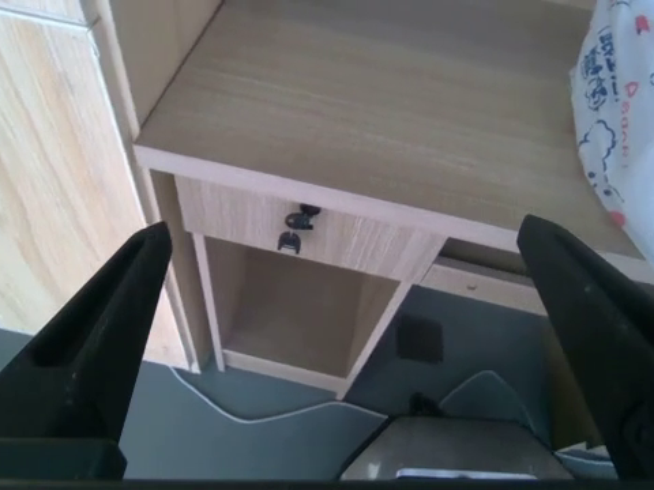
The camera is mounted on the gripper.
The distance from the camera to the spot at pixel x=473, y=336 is 114.3 centimetres.
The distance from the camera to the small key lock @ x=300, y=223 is 45.1 centimetres.
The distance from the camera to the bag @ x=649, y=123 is 38.0 centimetres.
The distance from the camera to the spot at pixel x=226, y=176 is 42.0 centimetres.
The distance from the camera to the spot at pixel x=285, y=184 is 41.5 centimetres.
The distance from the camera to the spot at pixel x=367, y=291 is 92.7 centimetres.
